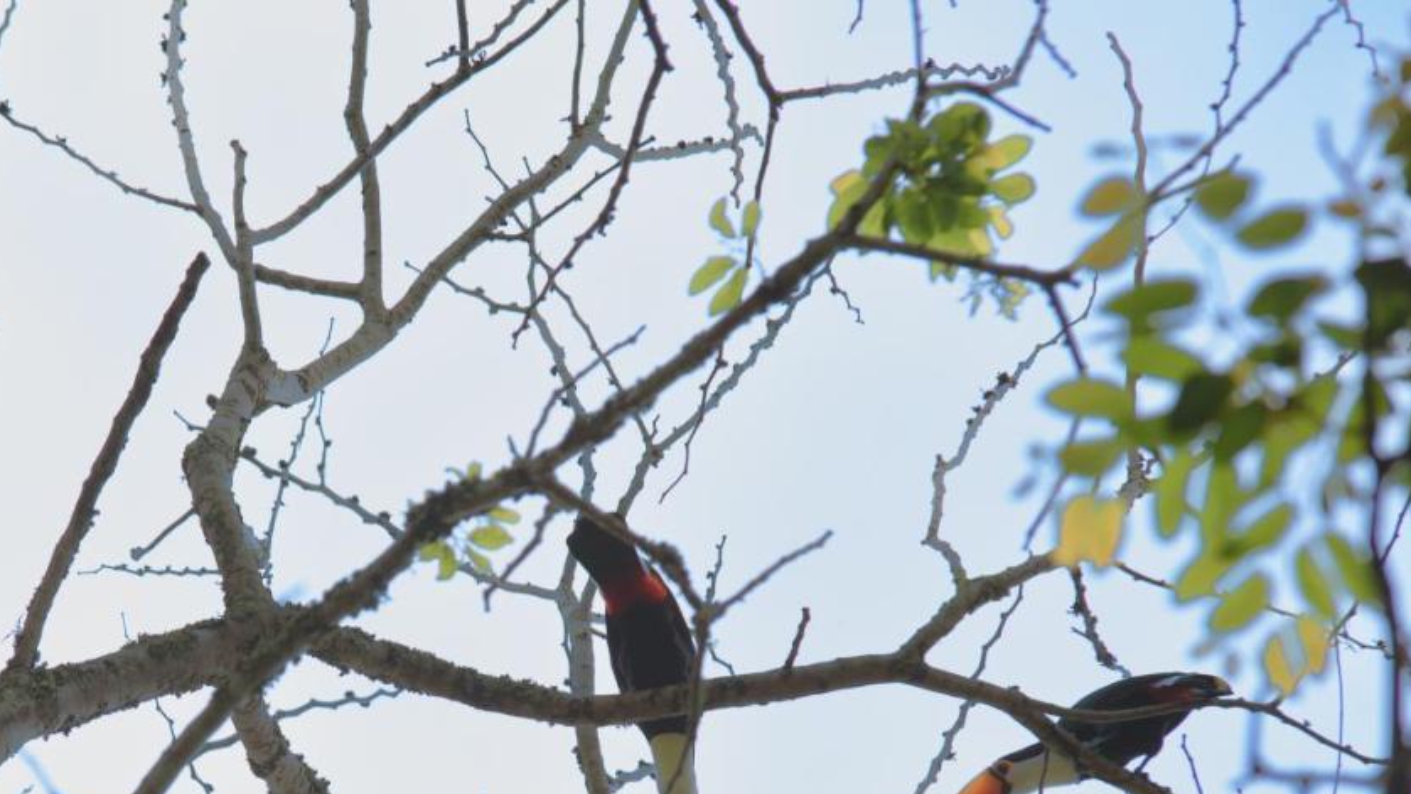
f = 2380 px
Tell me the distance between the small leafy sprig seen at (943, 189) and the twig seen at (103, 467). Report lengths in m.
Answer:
1.13
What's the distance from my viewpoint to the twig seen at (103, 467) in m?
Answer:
3.15
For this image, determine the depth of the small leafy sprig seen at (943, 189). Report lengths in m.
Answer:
2.79
